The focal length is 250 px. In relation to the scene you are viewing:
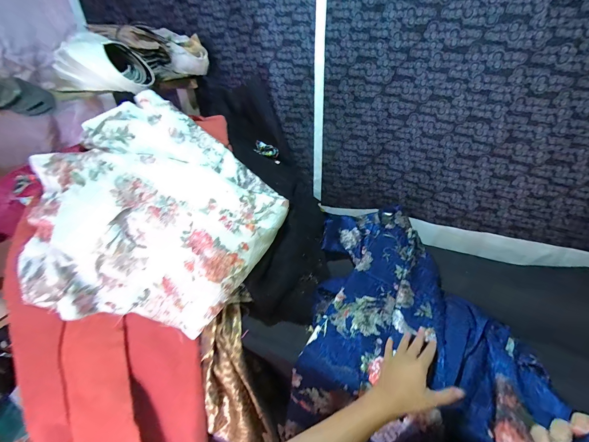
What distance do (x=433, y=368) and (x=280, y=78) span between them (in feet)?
2.80

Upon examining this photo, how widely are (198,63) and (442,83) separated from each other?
73.5cm

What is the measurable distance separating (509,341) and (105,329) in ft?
2.47

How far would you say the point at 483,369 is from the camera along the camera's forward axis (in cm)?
45.3

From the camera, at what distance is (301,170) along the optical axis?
3.065 ft

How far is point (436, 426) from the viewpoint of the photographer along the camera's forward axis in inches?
15.88

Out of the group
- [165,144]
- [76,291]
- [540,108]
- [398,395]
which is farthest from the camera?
[540,108]

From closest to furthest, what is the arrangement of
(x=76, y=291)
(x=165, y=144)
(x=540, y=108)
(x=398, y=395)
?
1. (x=398, y=395)
2. (x=76, y=291)
3. (x=165, y=144)
4. (x=540, y=108)

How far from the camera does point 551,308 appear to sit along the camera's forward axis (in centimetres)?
67.0

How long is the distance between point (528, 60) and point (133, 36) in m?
1.00

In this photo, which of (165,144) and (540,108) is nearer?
(165,144)

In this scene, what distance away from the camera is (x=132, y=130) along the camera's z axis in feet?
1.83

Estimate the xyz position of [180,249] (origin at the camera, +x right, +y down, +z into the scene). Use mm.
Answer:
(-227, 57, 507)

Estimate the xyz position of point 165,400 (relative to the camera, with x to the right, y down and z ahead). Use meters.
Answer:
(-0.319, 0.443, 0.628)

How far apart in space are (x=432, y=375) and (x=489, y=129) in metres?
0.64

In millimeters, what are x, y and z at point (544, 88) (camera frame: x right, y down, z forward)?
(595, -316, 606)

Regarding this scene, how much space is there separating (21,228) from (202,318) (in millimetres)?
395

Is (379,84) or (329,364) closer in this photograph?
(329,364)

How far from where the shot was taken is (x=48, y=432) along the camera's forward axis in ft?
2.05

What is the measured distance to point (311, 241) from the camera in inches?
27.01

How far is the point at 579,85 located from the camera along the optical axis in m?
0.58

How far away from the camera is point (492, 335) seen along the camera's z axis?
48.2cm

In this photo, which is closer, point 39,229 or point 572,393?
point 39,229
